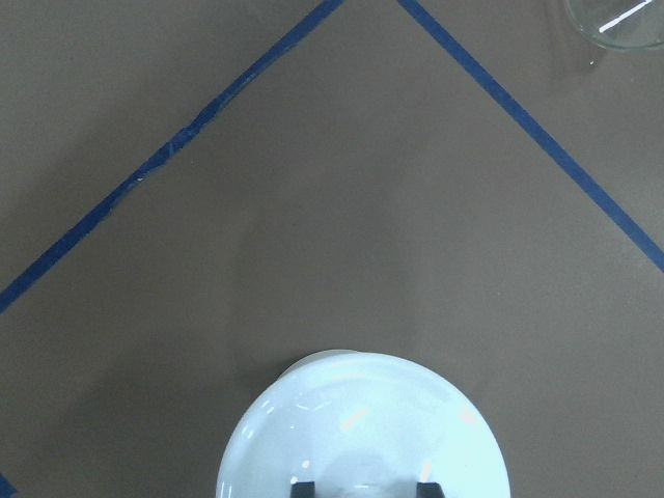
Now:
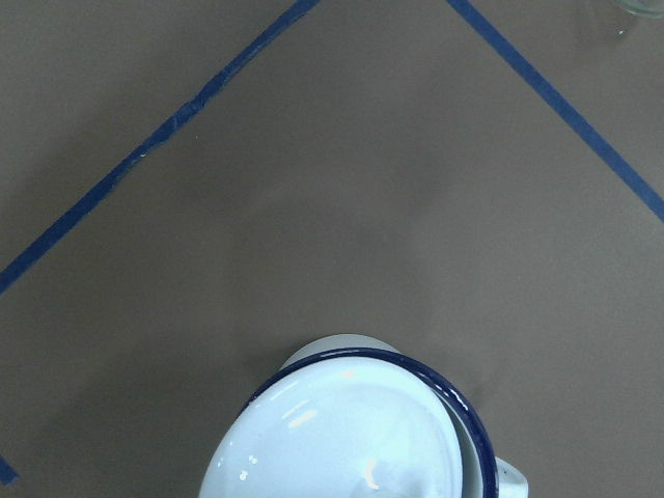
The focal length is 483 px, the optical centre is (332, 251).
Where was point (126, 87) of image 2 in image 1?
[123, 114]
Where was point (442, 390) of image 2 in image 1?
moved
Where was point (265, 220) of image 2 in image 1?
[258, 240]
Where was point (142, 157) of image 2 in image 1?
[139, 181]
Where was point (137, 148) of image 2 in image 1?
[134, 172]
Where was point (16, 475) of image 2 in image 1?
[15, 491]
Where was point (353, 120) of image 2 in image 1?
[341, 145]
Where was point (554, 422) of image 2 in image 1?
[533, 431]
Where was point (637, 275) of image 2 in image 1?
[609, 290]
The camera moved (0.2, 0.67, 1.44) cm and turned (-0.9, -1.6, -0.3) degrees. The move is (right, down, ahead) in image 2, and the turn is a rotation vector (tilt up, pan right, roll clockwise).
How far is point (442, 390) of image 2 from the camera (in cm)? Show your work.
In image 1: it moved, so can't triangulate
Depth by eye ≈ 19.7 cm
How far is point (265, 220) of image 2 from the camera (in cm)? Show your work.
In image 1: (258, 240)
Lens distortion: small
With the camera's turn undone = (258, 240) rotated by (0.9, 1.6, 0.3) degrees = (272, 232)
Disparity in y = 232 - 220 = 12 px
Pixels from centre = 232 - 251 = -19 px
Depth = (focal length × move down - pixels from centre × move ahead) / disparity = (483 × 0.67 - (-19) × 1.44) / 12 = (323.61 - (-27.36)) / 12 = 350.97 / 12 = 29.2 cm
